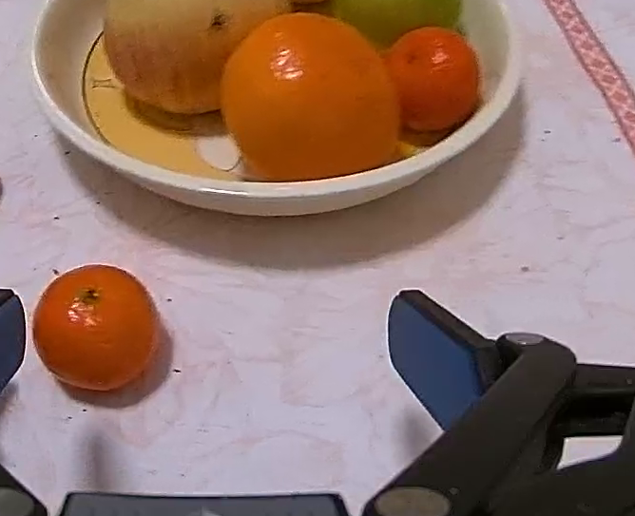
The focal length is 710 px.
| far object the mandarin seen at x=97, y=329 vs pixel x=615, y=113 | pixel x=615, y=113 |
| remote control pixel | can't see any remote control |
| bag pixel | not in this picture |
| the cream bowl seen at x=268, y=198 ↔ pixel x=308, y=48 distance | 2 inches |
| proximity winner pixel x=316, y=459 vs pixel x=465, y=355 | pixel x=465, y=355 |
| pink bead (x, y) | no pink bead in view |
